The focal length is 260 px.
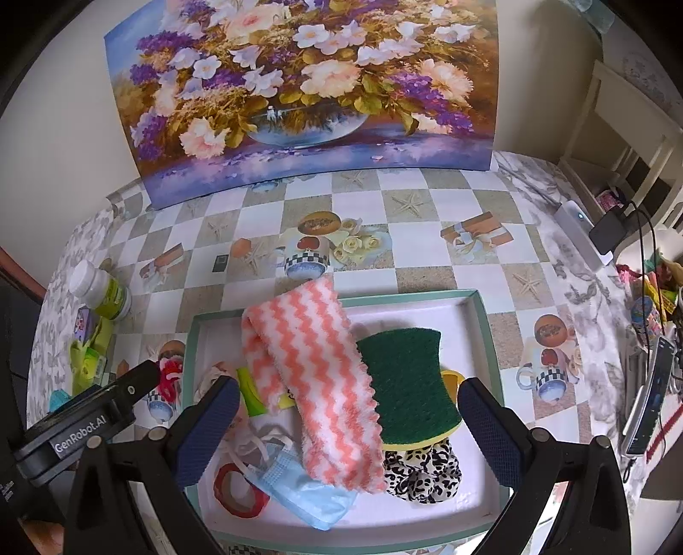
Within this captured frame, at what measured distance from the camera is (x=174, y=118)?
26.1 cm

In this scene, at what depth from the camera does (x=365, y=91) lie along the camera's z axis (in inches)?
10.49

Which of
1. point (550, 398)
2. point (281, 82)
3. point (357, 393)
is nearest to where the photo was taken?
point (357, 393)

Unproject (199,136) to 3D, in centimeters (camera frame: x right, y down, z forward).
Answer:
(-22.1, -24.9, 29.3)

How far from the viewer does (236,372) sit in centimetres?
21.9

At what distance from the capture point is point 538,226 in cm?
29.6

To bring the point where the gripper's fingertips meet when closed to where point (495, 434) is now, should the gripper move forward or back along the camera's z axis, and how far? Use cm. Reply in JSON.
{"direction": "back", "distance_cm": 5.9}

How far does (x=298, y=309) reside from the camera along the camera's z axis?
20.5cm

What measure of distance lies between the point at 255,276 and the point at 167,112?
311mm

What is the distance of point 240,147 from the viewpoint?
0.319m

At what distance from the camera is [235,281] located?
0.967 feet

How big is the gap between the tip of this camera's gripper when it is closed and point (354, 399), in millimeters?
57

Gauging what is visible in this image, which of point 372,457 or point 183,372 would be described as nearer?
point 372,457

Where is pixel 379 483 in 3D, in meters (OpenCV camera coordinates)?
(0.022, 0.120, 0.142)

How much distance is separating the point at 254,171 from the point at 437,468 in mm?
433

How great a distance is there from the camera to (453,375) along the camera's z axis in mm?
212

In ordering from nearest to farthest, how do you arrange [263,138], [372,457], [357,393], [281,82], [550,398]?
1. [372,457]
2. [357,393]
3. [550,398]
4. [281,82]
5. [263,138]

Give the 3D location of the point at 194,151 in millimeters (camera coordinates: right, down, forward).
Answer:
(-238, -234, 310)

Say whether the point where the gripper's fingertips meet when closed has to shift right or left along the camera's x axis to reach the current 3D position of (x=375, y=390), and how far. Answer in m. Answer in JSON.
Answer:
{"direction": "right", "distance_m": 0.020}

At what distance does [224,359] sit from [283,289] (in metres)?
0.101

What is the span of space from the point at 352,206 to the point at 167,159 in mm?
321

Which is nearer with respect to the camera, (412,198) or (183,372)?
(183,372)

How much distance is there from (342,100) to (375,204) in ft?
0.511

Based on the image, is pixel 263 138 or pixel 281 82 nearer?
pixel 281 82

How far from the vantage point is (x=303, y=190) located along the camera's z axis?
34.8 centimetres

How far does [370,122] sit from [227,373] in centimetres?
35.3

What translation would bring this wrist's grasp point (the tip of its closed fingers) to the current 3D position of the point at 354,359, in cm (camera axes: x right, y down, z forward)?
(0.5, 0.6, 5.9)
